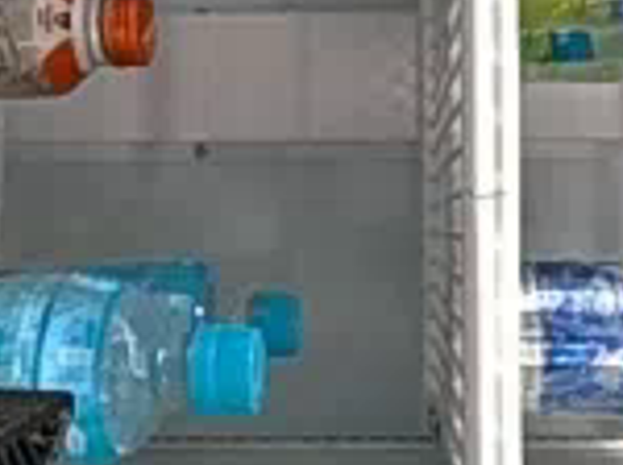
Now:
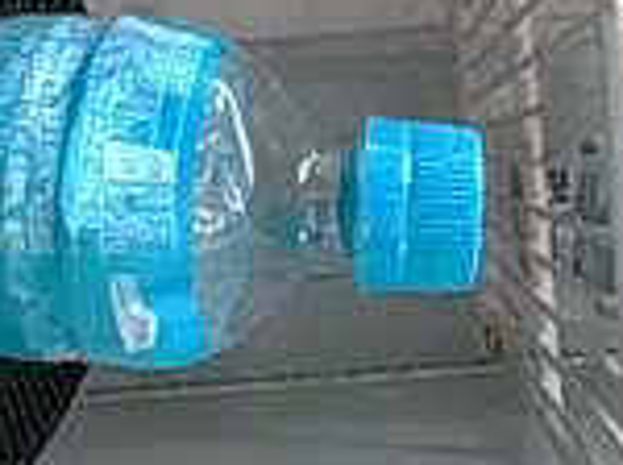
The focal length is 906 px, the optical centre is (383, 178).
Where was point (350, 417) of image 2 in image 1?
out of view
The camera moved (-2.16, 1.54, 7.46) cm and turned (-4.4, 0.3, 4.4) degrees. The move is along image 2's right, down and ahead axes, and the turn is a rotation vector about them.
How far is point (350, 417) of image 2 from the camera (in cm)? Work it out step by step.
In image 1: out of view, so can't triangulate
Depth by eye ~ 41.7 cm
